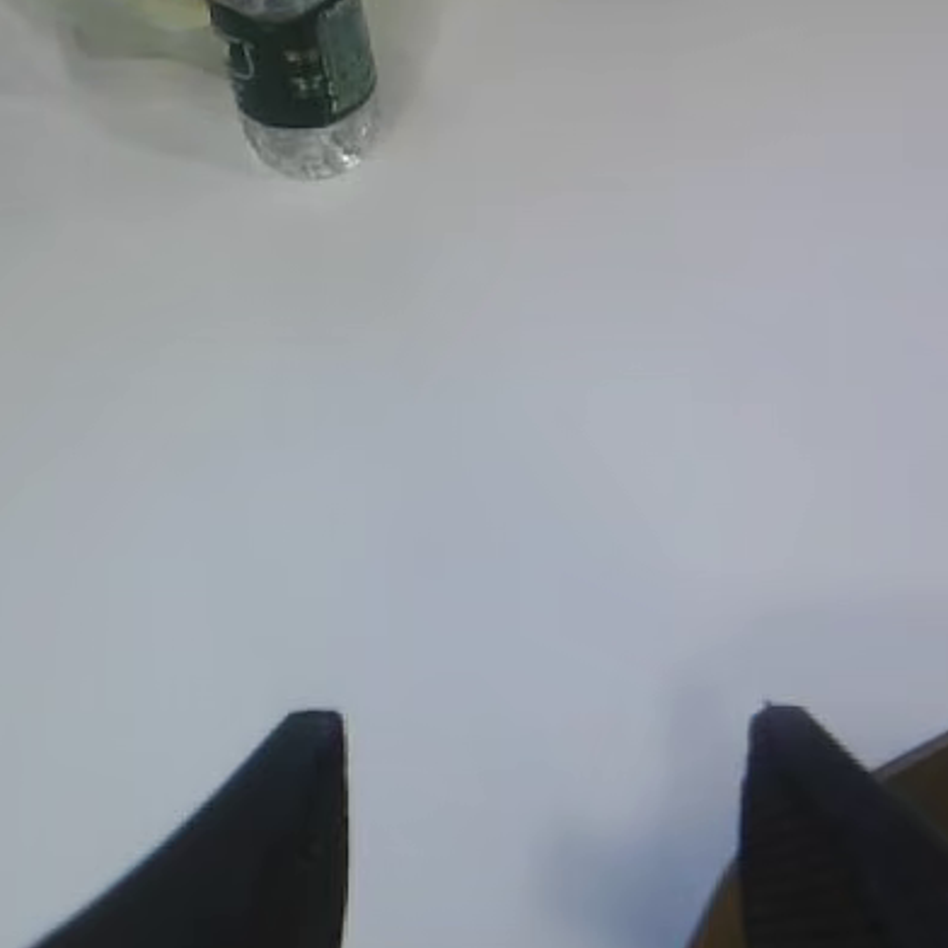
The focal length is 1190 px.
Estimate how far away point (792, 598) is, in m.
0.385
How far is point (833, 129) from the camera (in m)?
0.513
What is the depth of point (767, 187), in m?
0.494
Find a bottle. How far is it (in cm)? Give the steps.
Position in the image: (286, 6)
Endpoints: (230, 64), (368, 39)
Size in the image = sqrt((368 - 230)^2 + (64 - 39)^2) = 140 px
Actual size: about 5.5 cm
Distance from the camera = focal length * actual size / size in the image = 1190 * 5.5 / 140 = 46.8 cm
